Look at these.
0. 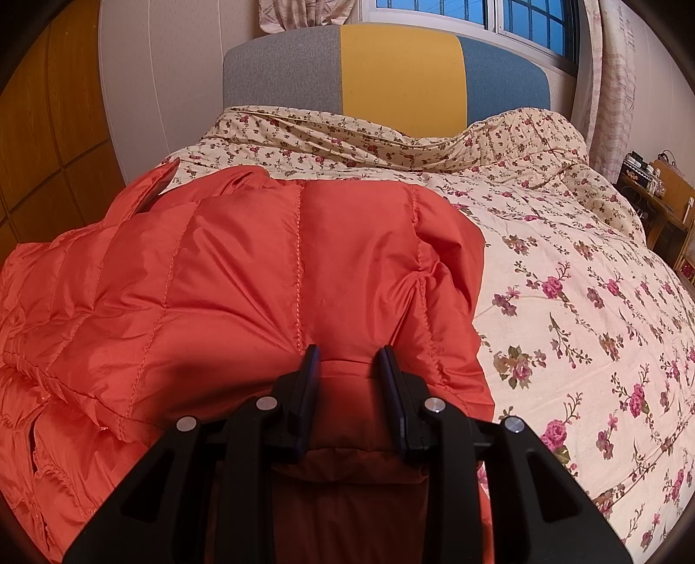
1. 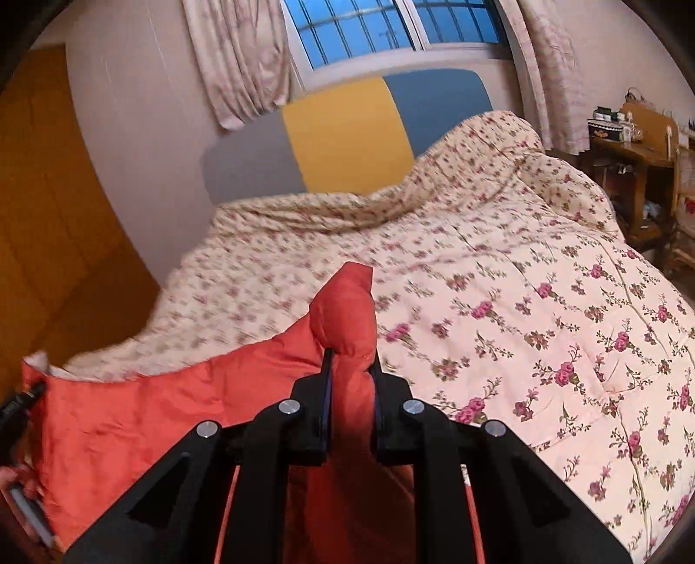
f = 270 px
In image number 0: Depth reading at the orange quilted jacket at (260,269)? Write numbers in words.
One hundred eighteen millimetres.
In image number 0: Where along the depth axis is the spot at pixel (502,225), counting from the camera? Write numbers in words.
Two hundred fourteen millimetres.
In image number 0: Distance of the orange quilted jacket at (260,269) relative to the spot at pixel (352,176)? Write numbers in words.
Three hundred thirty-five millimetres.
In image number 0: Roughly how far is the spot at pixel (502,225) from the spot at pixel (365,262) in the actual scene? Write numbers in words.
One hundred seventy-three millimetres.
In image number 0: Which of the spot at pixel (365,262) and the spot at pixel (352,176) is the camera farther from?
The spot at pixel (352,176).
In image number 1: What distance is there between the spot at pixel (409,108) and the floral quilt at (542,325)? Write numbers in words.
Eight hundred twenty-four millimetres.
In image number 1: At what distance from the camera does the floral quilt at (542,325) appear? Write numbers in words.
Two hundred twenty-two millimetres.
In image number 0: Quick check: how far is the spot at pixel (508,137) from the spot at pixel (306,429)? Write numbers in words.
Nine hundred nineteen millimetres.
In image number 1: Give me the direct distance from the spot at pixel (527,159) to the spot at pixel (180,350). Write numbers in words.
One thousand forty-eight millimetres.
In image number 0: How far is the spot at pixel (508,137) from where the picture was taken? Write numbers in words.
Six hundred twenty-two millimetres.
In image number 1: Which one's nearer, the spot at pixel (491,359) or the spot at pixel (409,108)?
The spot at pixel (491,359).
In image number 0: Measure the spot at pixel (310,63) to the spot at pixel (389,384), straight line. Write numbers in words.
Eight hundred forty-five millimetres.
